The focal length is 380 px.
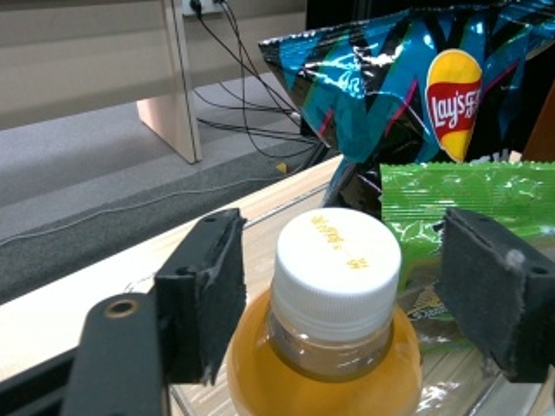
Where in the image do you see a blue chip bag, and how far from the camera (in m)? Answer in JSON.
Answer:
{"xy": [396, 78], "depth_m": 0.168}

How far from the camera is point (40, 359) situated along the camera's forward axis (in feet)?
0.826

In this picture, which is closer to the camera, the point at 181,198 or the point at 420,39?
the point at 420,39

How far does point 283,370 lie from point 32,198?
5.220 ft

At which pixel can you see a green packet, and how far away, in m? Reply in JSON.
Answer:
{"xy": [536, 198], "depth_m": 0.145}

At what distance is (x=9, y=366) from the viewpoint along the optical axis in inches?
9.77

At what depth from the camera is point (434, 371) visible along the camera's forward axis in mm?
237

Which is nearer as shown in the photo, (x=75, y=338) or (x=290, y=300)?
(x=290, y=300)

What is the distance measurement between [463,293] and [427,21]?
154 mm

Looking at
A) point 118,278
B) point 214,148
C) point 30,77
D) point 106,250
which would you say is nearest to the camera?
point 118,278

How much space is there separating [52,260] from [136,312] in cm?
133.5

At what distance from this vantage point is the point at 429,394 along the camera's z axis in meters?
0.226

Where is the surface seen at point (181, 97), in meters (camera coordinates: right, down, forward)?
(-0.360, -0.418, 1.469)

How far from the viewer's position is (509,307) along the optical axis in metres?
0.069

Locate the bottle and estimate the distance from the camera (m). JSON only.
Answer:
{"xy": [332, 319], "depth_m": 0.069}

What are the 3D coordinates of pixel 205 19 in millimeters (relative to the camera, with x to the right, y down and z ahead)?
(-246, -654, 1334)

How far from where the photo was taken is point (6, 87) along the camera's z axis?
1097mm

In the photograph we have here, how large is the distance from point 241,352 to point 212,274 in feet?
0.088

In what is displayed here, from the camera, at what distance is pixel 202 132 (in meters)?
1.844

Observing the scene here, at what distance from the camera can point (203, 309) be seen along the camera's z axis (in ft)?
0.237
